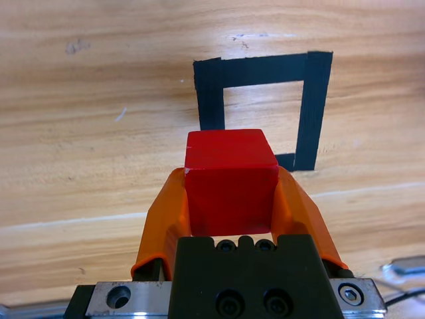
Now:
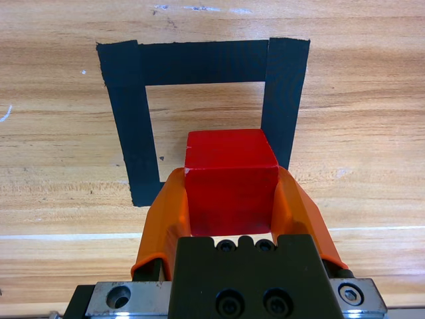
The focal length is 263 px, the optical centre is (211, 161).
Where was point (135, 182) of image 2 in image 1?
hidden
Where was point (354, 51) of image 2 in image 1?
[361, 57]
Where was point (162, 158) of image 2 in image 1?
hidden
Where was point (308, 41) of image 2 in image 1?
[332, 52]
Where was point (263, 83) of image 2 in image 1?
[302, 82]
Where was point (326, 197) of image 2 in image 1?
[346, 164]
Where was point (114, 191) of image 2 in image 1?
hidden
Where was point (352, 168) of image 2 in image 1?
[364, 140]
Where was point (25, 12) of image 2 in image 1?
[149, 43]
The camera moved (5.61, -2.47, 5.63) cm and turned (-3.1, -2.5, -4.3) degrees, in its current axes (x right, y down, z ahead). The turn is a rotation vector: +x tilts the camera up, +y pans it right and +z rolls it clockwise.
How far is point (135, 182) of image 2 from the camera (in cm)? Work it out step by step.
Same point in image 1: hidden, so can't triangulate
Depth ≈ 16.8 cm
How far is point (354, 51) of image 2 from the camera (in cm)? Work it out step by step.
Same point in image 1: (361, 57)
Lens distortion: small
Without the rotation = (361, 57) rotated by (3.1, 2.5, 4.3) degrees = (389, 50)
Shift in x = 389 - 354 = 35 px
Pixels from centre = 389 - 211 = 178 px
Depth = (focal length × move right - pixels from centre × move ahead) / shift = (263 × 5.61 - 178 × 5.63) / 35 = (1475.43 - 1002.14) / 35 = 473.29 / 35 = 13.5 cm
